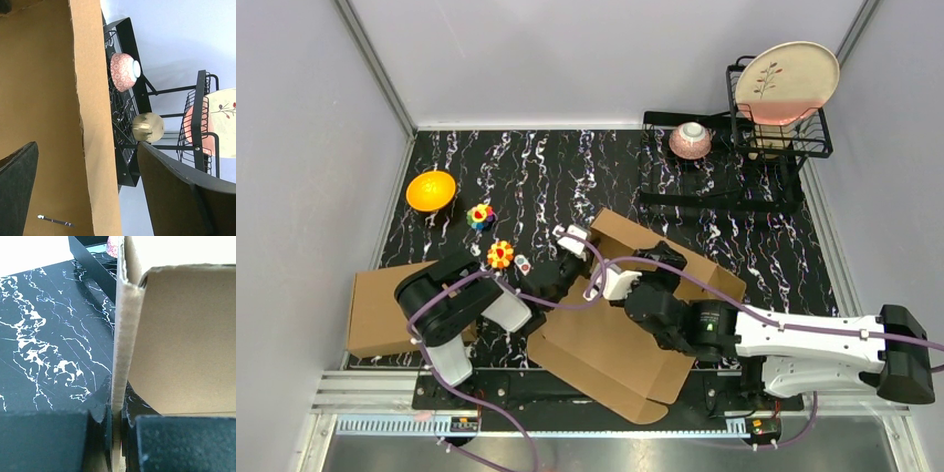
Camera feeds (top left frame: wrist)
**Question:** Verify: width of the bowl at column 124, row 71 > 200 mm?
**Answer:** nope

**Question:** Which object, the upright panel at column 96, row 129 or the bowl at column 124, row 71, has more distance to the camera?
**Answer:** the bowl

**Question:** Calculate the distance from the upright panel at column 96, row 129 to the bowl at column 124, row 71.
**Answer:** approximately 433 mm

